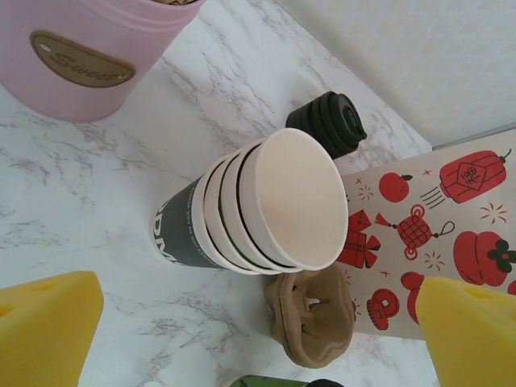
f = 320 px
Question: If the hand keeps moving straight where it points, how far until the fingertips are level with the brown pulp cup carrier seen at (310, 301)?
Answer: Something like 19.9 centimeters.

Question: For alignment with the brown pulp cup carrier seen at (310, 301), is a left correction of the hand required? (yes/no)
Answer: no

